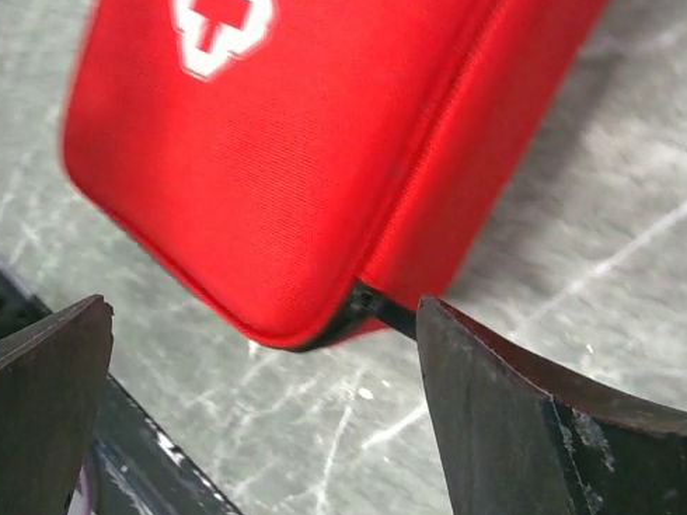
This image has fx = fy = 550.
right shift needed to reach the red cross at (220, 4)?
No
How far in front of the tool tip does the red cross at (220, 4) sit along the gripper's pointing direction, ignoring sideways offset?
15.9 cm
